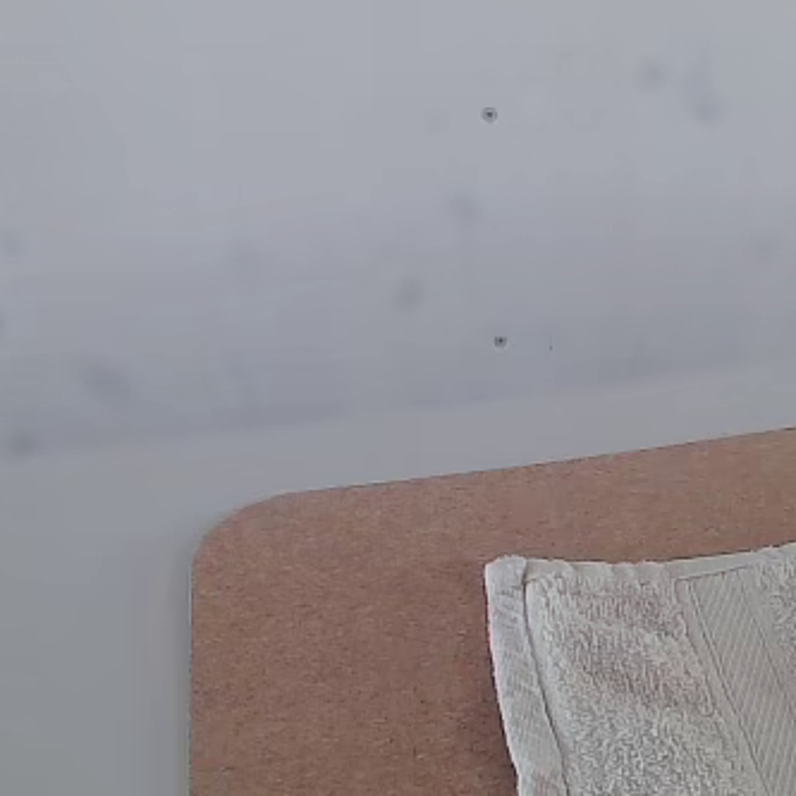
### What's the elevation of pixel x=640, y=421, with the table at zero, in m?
0.000 m

